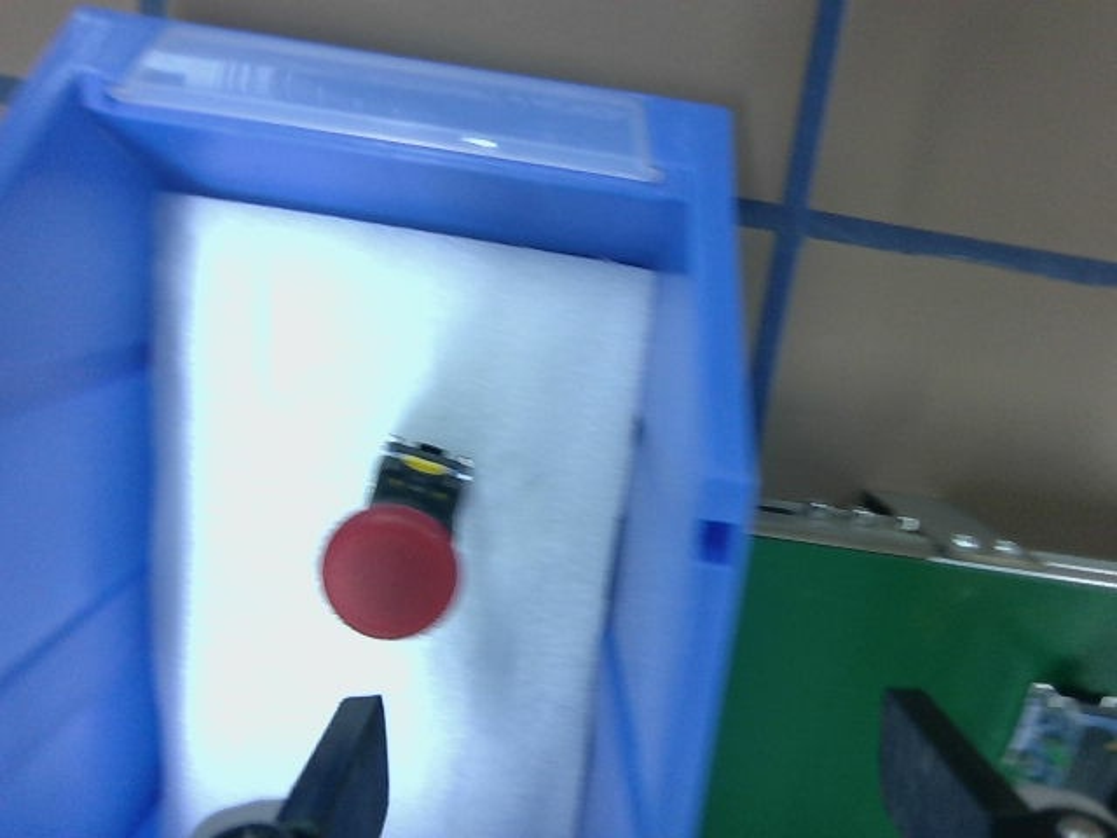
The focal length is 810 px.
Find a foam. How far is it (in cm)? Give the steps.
Pixel: (316, 336)
Edge pixels: (155, 513), (608, 578)
Apparent span = √((608 - 155)² + (578 - 513)²) = 458 px
Actual span ≈ 15.4 cm
Distance from the camera = focal length · actual span / apparent span = 810 · 15.4 / 458 = 27.2 cm
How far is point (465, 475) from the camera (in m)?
0.268
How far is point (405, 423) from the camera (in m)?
0.268
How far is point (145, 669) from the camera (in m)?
0.269
